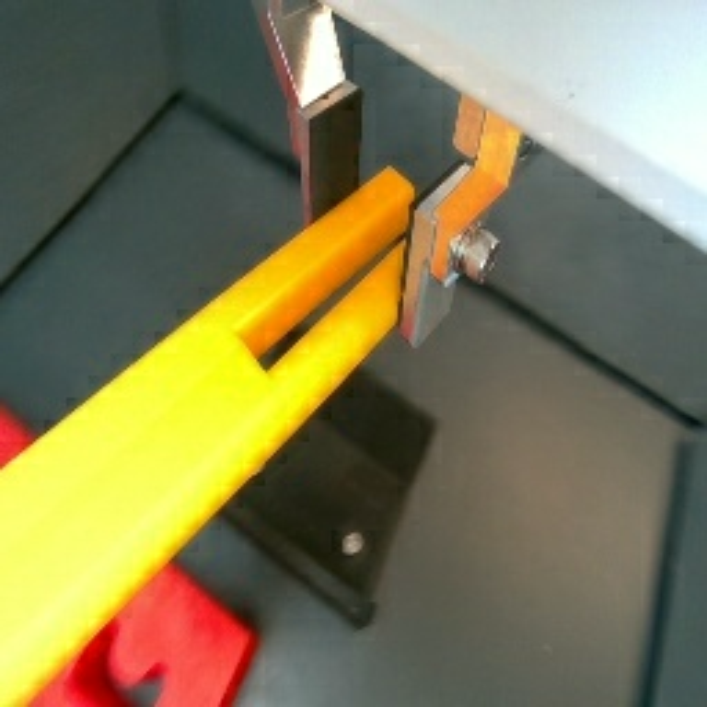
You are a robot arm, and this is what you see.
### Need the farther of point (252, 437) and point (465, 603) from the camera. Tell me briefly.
Probably point (465, 603).

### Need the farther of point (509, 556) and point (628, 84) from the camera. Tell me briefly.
Probably point (509, 556).

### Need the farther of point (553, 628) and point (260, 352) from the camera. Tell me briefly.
Probably point (553, 628).

